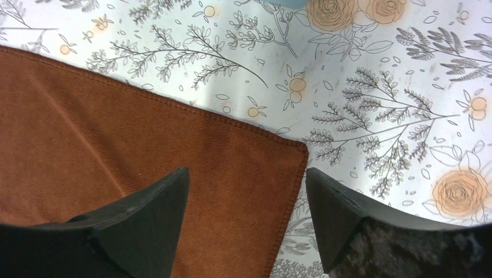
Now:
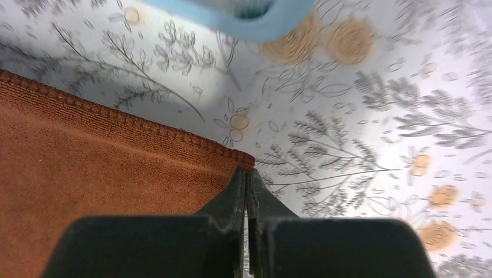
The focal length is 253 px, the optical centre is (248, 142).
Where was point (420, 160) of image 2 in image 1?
[476, 103]
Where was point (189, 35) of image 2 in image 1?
[252, 19]
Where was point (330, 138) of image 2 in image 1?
[382, 91]
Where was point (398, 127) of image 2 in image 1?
[447, 73]
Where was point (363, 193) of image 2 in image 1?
[424, 143]
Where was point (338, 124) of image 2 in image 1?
[387, 76]
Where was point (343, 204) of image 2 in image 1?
[405, 157]
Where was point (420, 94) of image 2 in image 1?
[461, 40]
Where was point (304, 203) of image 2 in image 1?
[366, 159]
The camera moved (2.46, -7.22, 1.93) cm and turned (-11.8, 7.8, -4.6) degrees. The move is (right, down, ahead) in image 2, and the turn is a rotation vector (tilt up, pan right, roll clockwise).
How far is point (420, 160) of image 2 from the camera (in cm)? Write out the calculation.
In image 1: (476, 103)
Lens distortion: small
With the camera's turn undone = (476, 103) rotated by (11.8, -7.8, 4.6) degrees = (432, 71)
Disparity in y = 71 - 160 = -89 px
Pixels from centre = 71 - 142 = -71 px
Depth = (focal length * move down - pixels from centre * move ahead) / disparity = (253 * (-7.22) - (-71) * 1.93) / (-89) = (-1826.66 - (-137.03)) / (-89) = -1689.63 / (-89) = 19.0 cm
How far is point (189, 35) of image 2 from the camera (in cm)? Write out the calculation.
In image 1: (252, 19)
Lens distortion: small
With the camera's turn undone = (252, 19) rotated by (11.8, -7.8, 4.6) degrees = (229, -55)
Disparity in y = -55 - 35 = -90 px
Pixels from centre = -55 - 142 = -197 px
Depth = (focal length * move down - pixels from centre * move ahead) / disparity = (253 * (-7.22) - (-197) * 1.93) / (-90) = (-1826.66 - (-380.21)) / (-90) = -1446.45 / (-90) = 16.1 cm
